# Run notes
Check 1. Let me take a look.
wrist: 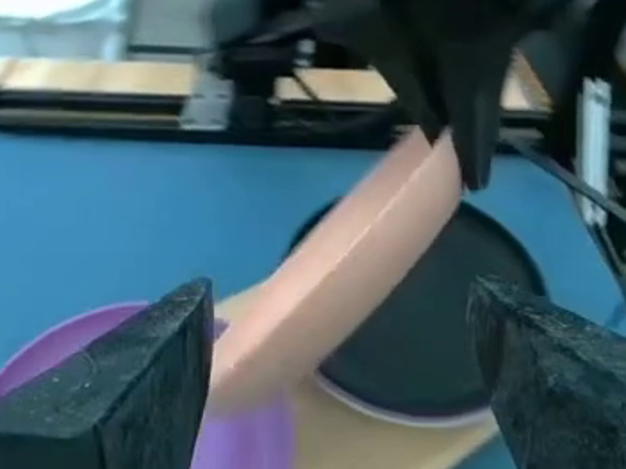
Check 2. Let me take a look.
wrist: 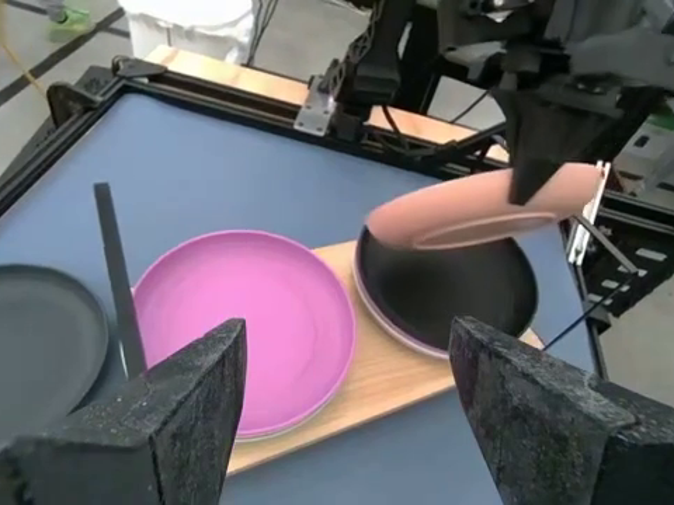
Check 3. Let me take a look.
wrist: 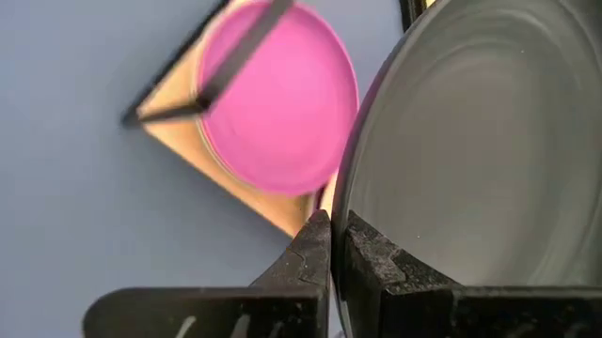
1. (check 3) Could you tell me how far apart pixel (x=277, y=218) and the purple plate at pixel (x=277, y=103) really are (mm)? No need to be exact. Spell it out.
One hundred forty-two millimetres
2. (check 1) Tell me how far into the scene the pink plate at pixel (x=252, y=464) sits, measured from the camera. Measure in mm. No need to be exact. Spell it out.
Three hundred forty-five millimetres
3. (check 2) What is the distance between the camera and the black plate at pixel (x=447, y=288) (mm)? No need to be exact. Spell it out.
Five hundred one millimetres
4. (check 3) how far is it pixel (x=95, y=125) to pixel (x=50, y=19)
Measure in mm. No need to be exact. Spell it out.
Ninety-three millimetres
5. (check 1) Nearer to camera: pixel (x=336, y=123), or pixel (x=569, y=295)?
Pixel (x=569, y=295)
